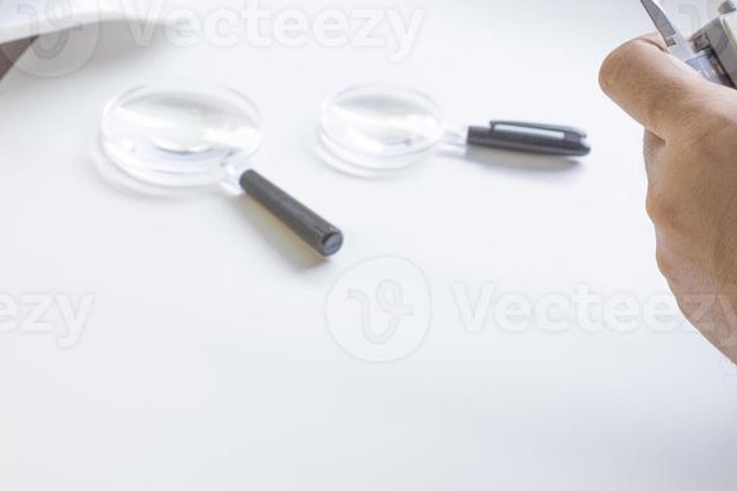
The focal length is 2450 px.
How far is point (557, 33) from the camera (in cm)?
112.0
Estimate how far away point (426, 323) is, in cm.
97.8
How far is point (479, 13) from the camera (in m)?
1.133
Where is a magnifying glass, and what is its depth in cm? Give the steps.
Pixel: (423, 132)
Opposite edges: (320, 126), (588, 141)
Span in pixels = sqrt((588 - 320)**2 + (141 - 126)**2) = 268 px
Physical span ~ 11.5 cm
Distance from the camera = focal length * physical span / span in pixels = 2450 * 11.5 / 268 = 105.1 cm
